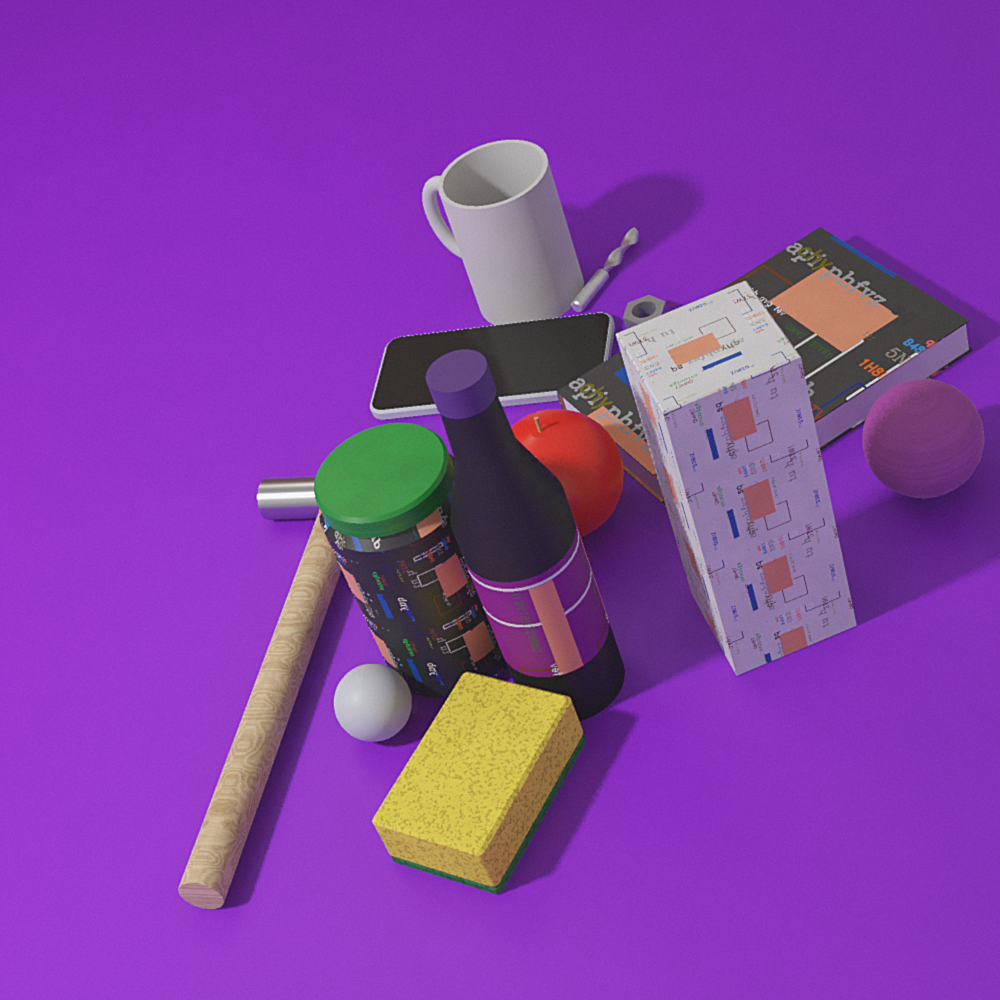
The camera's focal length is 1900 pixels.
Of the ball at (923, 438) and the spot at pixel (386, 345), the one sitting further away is the spot at pixel (386, 345).
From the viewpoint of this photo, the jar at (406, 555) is 98 centimetres away.
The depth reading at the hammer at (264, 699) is 106 centimetres.
